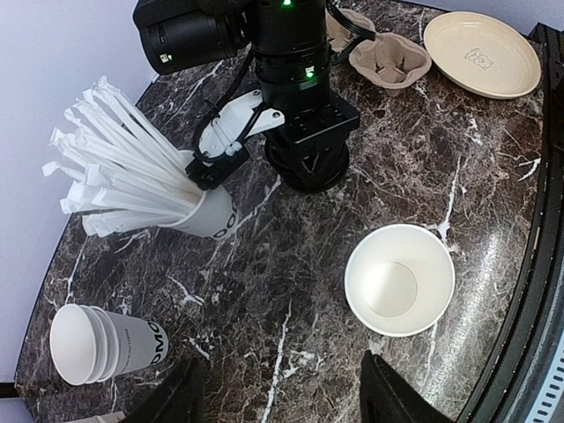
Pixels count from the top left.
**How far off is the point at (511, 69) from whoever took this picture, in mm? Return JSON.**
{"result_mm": 336}

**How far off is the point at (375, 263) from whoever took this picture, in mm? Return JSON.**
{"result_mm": 241}

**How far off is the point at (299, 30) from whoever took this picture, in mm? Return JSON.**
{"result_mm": 175}

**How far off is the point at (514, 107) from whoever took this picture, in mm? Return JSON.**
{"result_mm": 325}

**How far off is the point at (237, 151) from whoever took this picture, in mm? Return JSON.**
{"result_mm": 247}

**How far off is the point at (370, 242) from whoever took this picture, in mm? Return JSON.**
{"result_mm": 235}

